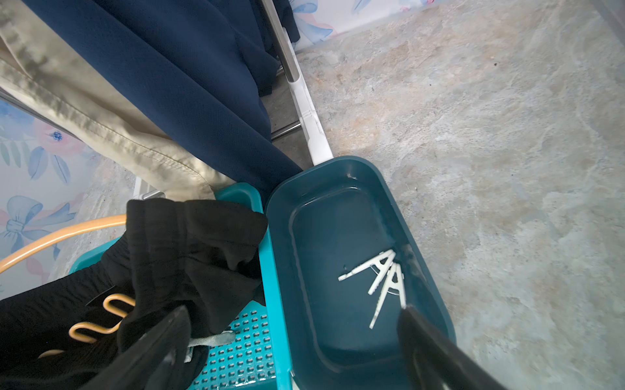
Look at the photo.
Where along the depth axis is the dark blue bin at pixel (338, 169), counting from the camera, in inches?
Roughly 12.4 inches.
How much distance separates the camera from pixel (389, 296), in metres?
Roughly 0.274 metres.
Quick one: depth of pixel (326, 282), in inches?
Roughly 12.1 inches.
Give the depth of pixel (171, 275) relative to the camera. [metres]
Roughly 0.198 metres.
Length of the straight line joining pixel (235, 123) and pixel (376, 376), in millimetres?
Roughly 277 millimetres.
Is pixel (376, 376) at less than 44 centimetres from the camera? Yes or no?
Yes.
